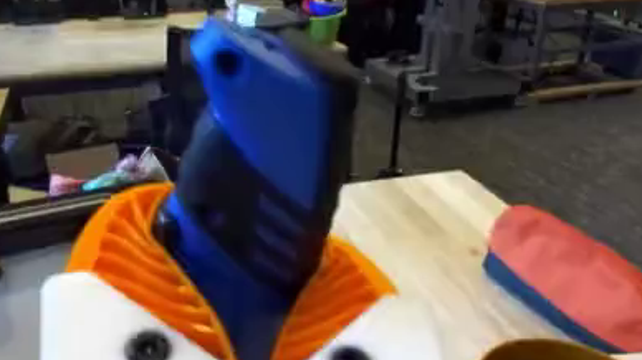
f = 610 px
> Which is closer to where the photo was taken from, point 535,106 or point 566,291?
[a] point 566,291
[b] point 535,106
a
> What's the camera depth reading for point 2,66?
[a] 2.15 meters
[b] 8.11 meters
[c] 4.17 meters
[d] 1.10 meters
a
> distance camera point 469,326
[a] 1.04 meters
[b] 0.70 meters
b
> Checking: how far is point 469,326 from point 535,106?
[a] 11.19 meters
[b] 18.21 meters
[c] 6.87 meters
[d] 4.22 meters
d
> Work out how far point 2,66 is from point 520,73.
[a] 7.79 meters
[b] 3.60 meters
b
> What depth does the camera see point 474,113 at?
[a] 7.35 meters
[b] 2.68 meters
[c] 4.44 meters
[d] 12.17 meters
c
